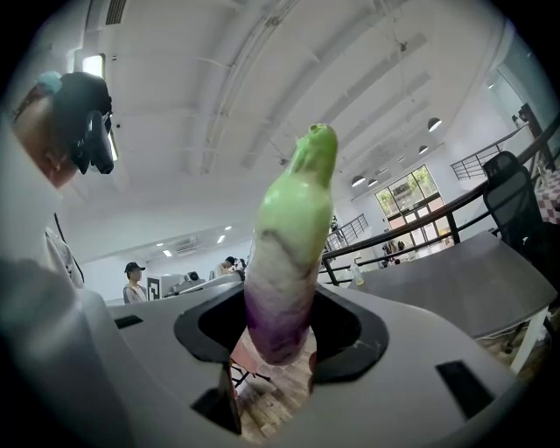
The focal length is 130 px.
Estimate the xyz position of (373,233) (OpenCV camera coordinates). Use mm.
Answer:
(5396, 885, 6822)

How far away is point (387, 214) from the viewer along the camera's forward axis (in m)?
6.41

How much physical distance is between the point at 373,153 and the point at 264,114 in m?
5.64

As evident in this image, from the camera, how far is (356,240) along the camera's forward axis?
5.91m

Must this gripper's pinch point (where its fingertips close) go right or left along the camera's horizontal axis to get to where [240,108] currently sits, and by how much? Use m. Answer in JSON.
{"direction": "left", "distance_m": 0.685}

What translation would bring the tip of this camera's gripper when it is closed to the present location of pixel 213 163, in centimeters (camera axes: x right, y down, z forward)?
(-135.8, -116.9, 229.4)

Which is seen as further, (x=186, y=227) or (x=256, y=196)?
(x=256, y=196)

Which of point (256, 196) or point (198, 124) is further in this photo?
point (256, 196)

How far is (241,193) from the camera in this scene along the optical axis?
3047 millimetres

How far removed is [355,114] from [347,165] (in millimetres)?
2728

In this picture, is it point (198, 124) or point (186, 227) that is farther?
point (186, 227)

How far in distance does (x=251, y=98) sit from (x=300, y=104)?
108.8 centimetres

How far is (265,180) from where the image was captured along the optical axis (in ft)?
11.84

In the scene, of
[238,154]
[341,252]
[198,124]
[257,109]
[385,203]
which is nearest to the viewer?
[341,252]

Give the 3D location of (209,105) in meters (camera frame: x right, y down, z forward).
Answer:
(-1.036, -1.631, 1.421)

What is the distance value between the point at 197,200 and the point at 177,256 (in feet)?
16.47

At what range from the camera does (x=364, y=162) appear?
5.69 metres

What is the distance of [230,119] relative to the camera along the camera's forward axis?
1.91 metres

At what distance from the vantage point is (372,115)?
3025 mm

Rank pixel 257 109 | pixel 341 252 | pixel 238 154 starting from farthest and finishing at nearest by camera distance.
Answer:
pixel 238 154 > pixel 257 109 > pixel 341 252

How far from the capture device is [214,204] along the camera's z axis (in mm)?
2611

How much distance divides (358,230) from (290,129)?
592.1cm

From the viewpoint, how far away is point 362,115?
3001 mm

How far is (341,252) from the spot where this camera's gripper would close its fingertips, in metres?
1.50

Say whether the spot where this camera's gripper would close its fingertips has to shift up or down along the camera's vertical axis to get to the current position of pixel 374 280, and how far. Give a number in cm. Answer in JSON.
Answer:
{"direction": "down", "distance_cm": 44.9}

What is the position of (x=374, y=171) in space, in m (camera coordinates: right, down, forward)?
(4.863, -2.424, 5.889)

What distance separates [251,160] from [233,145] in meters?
0.70
